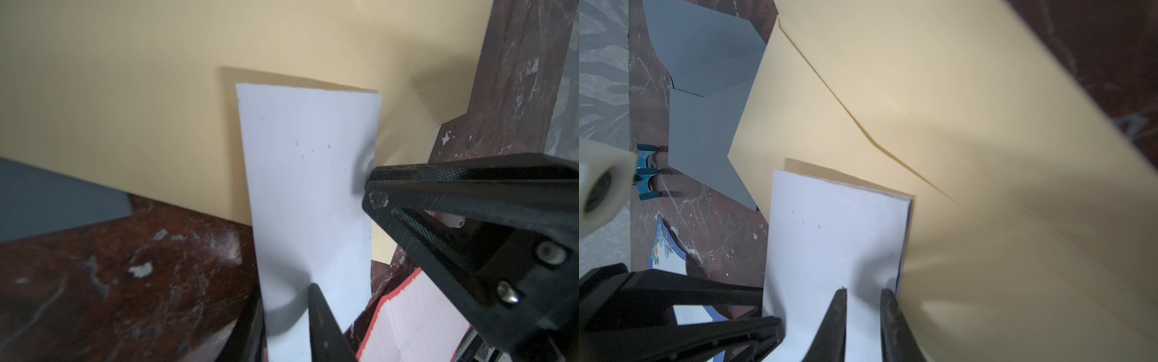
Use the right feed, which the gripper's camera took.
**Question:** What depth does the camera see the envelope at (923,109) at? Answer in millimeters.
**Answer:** 84 millimeters

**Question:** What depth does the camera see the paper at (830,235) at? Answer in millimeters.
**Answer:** 105 millimeters

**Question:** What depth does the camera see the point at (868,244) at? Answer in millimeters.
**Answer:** 95 millimeters

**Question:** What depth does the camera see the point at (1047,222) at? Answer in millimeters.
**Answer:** 65 millimeters

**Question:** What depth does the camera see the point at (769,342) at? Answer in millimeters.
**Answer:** 117 millimeters

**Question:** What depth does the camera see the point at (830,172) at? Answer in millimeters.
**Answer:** 113 millimeters

